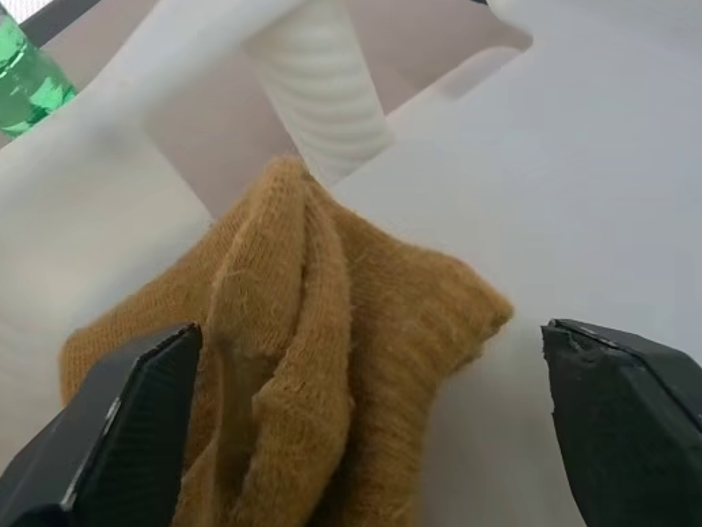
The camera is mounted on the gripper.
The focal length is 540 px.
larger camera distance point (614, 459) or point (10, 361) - point (10, 361)
